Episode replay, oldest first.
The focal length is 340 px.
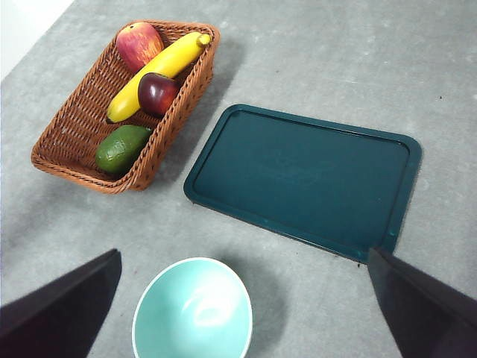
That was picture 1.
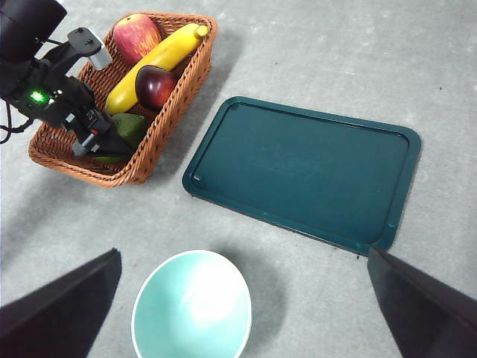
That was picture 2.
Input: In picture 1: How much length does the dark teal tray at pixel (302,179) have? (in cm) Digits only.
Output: 26.8
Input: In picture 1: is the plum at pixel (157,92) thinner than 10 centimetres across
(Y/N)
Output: Y
